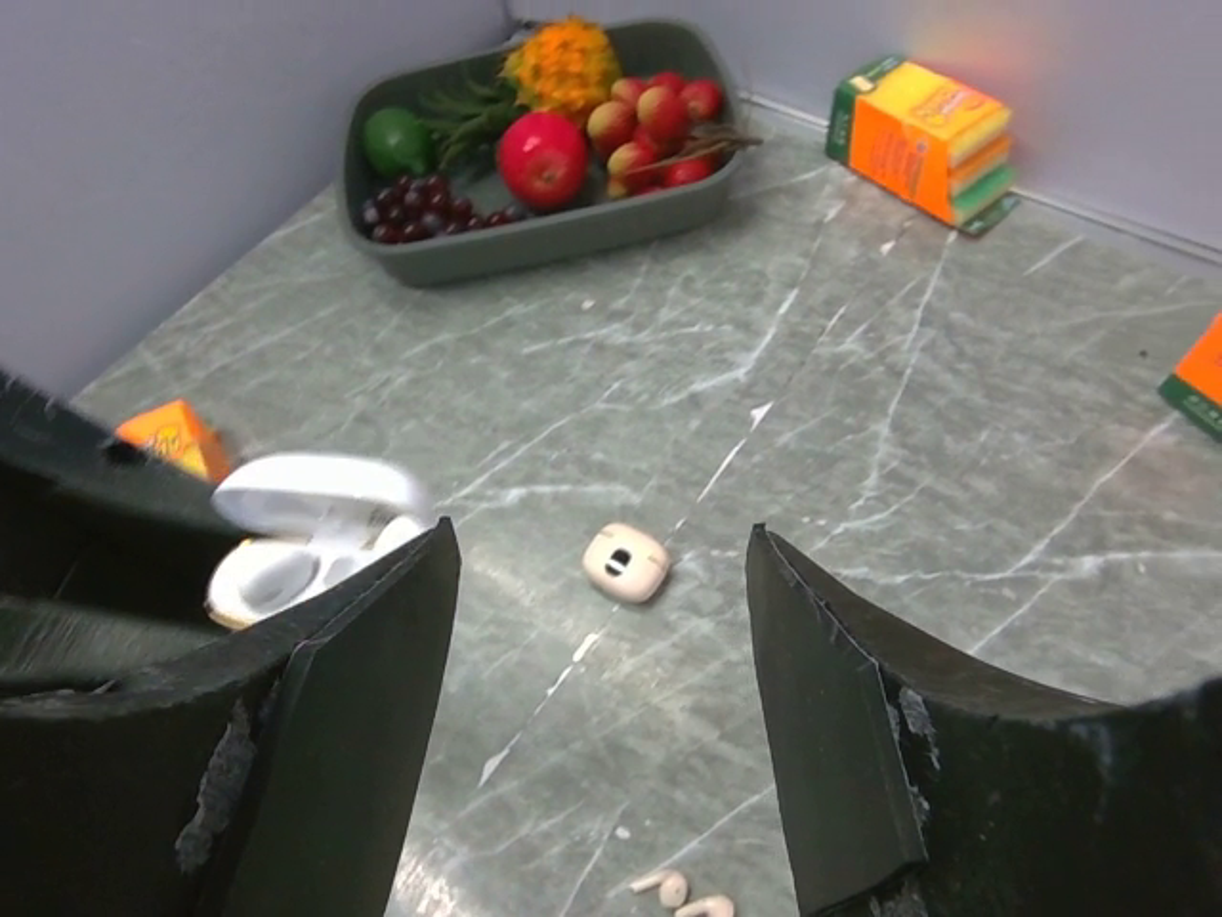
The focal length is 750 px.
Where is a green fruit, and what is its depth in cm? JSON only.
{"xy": [396, 142], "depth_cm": 68.2}
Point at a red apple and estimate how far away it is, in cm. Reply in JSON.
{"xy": [541, 151], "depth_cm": 63.2}
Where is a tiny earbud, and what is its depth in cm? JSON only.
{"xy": [669, 879], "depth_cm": 40.4}
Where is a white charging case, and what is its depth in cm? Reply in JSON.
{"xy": [333, 514], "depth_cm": 17.7}
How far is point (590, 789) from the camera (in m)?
0.44
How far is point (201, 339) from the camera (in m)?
0.67
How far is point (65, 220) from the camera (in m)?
0.61
